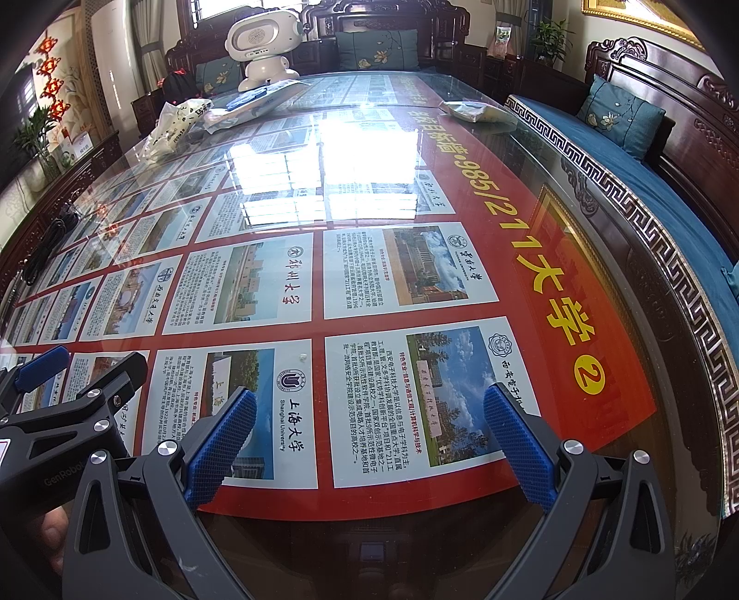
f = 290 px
<question>Estimate how far from the lens pixel <306, 316> is. Round it. Answer in a sentence.</question>
<answer>In camera coordinates, pixel <306, 316> has a depth of 0.14 metres.</answer>
<question>Estimate how far from the lens pixel <578, 348> is. Round it. Answer in a sentence.</question>
<answer>In camera coordinates, pixel <578, 348> has a depth of 0.12 metres.</answer>
<question>Estimate how far from the lens pixel <267, 376> is. Round it. Answer in a sentence.</question>
<answer>In camera coordinates, pixel <267, 376> has a depth of 0.12 metres.</answer>
